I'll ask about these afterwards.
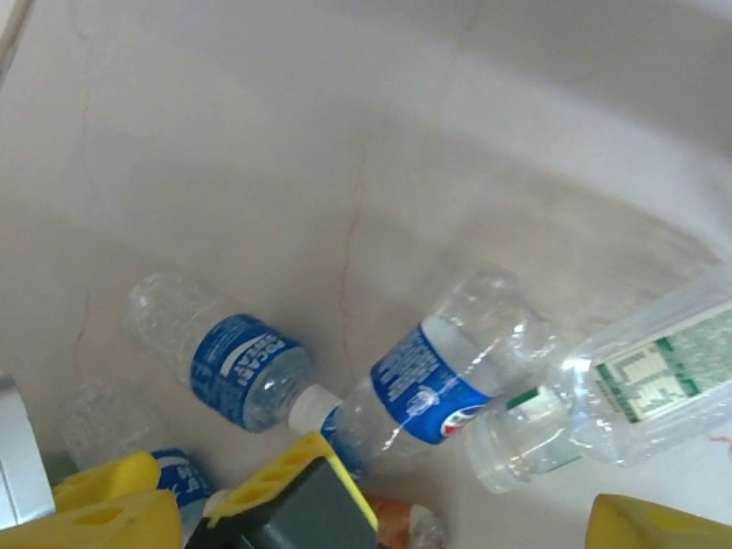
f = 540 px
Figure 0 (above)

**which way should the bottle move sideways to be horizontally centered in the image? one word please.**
right

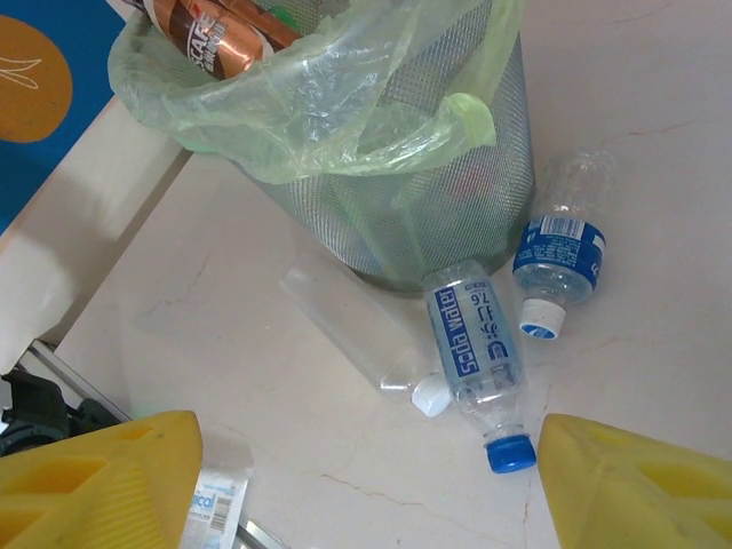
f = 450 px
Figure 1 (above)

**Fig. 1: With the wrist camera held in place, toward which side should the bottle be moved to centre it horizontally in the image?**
left

